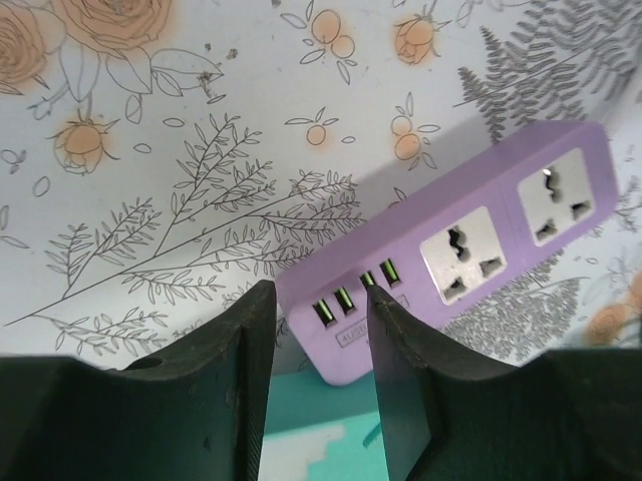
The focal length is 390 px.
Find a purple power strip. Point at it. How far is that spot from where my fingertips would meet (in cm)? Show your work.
Where the fingertips would meet: at (320, 290), depth ≈ 14.9 cm
Purple power strip: at (477, 227), depth ≈ 16.4 cm
Forward = object depth - fingertip depth = 16.4 - 14.9 = 1.5 cm
Right of the fingertips ≈ 6.6 cm
Down from the fingertips ≈ -2.4 cm
Total distance = sqrt(forward^2 + right^2 + down^2) = sqrt(1.5^2 + 6.6^2 + (-2.4)^2) = 7.2 cm
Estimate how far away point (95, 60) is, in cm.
14.0
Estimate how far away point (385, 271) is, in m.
0.159
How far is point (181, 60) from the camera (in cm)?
14.7
